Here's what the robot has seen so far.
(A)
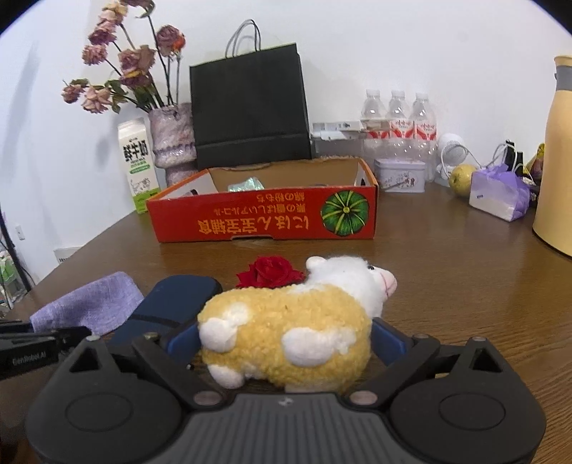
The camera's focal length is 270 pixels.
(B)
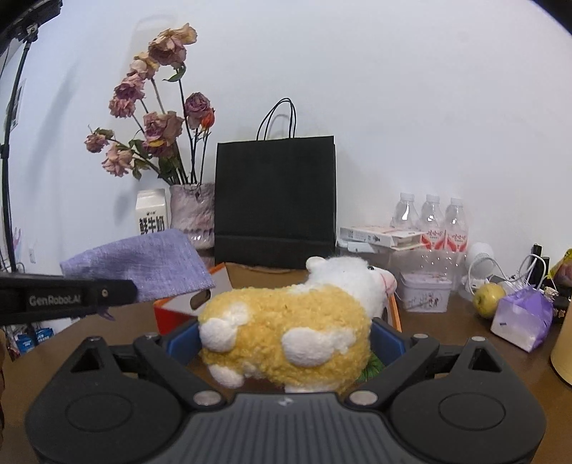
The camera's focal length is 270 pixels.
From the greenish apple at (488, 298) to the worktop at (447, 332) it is 11 cm.
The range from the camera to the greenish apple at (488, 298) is 39 cm.
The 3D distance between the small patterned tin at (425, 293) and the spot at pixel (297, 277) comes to 25 cm.
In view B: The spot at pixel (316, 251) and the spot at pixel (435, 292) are 25 cm apart.
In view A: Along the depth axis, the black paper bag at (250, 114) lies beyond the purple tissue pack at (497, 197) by 15 cm.
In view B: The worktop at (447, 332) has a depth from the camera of 38 cm.
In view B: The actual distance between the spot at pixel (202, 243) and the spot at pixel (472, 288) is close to 63 cm.
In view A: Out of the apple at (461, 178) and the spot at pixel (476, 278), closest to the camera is the spot at pixel (476, 278).
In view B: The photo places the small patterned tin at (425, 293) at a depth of 46 cm.
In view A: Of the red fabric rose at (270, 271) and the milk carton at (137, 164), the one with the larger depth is the milk carton.
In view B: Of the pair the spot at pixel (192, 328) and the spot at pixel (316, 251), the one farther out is the spot at pixel (316, 251).
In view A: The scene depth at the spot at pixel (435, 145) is 52 cm.
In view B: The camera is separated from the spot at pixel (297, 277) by 51 cm.
